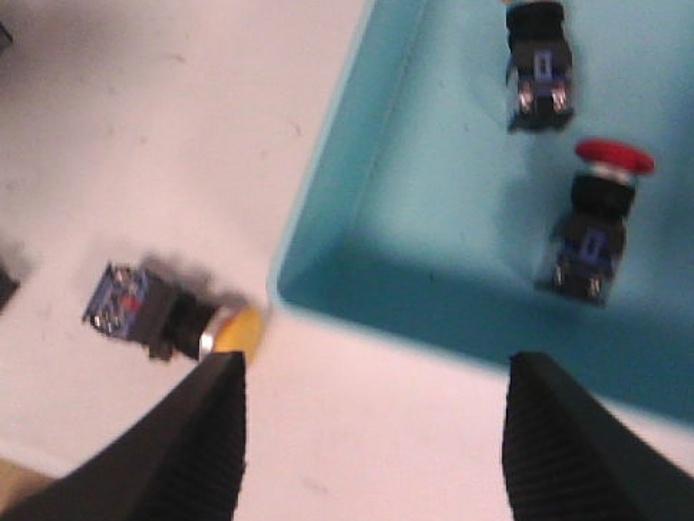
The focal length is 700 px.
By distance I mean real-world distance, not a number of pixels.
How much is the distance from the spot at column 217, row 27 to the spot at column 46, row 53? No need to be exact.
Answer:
10 cm
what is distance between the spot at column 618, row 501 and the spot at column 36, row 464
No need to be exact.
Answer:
37 cm
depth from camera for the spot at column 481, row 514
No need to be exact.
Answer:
36 cm
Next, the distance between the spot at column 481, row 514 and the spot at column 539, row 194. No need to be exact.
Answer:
17 cm
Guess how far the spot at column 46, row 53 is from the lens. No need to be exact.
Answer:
42 cm
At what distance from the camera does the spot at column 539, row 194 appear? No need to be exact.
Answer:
38 cm
